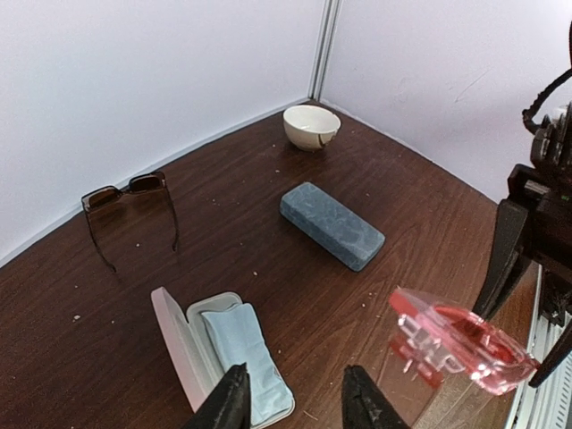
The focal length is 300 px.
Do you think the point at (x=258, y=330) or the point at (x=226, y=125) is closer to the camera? point at (x=258, y=330)
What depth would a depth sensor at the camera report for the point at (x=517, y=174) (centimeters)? 14.5
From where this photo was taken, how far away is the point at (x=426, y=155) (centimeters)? 71.8
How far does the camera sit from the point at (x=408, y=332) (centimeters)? 7.3
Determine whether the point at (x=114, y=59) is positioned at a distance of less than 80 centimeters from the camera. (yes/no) Yes.
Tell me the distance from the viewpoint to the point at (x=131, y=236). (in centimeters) 40.6
